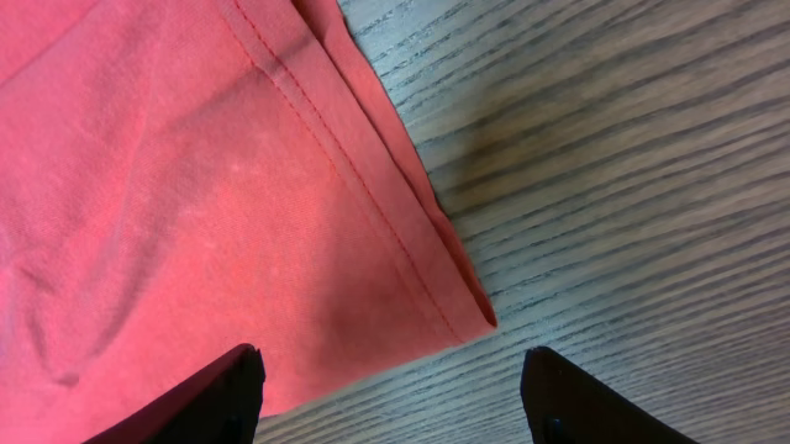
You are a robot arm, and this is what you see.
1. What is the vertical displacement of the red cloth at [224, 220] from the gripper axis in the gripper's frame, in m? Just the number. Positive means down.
-0.010
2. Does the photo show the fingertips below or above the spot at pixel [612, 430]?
Above
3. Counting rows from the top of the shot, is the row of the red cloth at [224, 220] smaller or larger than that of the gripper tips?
Smaller
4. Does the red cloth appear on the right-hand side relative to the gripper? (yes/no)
No
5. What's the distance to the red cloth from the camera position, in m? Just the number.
0.147
